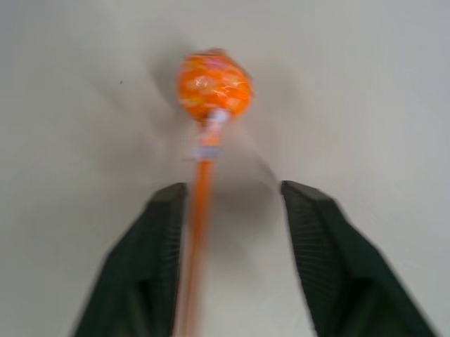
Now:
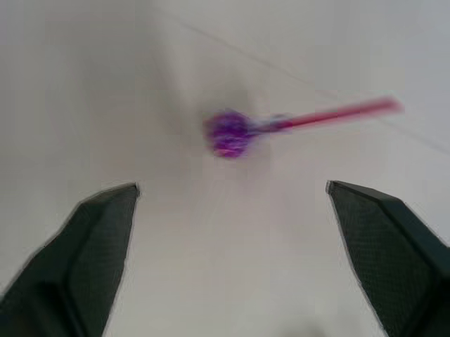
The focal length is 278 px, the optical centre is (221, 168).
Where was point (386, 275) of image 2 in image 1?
on the gripper
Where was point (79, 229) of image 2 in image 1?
on the gripper
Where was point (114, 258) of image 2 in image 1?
on the gripper
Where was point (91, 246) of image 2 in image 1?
on the gripper
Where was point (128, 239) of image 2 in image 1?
on the gripper
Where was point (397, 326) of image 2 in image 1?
on the gripper
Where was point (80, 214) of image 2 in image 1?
on the gripper
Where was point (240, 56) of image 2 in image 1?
out of view
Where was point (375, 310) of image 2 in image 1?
on the gripper
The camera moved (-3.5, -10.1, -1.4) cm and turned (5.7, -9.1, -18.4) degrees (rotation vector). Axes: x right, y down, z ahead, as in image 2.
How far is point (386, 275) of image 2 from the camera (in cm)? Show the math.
In image 1: it moves with the camera, so can't triangulate
Depth ≈ 6.9 cm
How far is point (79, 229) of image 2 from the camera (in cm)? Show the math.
In image 1: it moves with the camera, so can't triangulate
Depth ≈ 6.5 cm
